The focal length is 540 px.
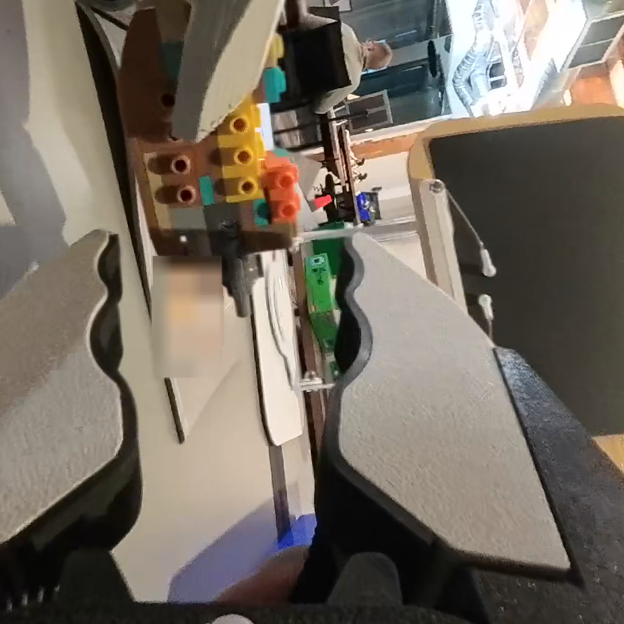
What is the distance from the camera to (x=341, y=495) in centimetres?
7.6

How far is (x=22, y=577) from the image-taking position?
6.2 centimetres

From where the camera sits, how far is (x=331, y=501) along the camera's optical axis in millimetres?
78

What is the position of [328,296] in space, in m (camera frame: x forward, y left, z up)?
(1.703, -0.031, 0.057)

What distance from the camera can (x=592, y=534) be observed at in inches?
2.88

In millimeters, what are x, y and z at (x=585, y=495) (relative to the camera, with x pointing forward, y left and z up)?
(77, -33, -23)

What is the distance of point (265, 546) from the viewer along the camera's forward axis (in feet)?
1.20

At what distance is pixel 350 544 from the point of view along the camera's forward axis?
0.259 ft

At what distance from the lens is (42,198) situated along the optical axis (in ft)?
0.52

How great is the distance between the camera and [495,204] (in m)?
0.53

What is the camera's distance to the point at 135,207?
21.6 centimetres
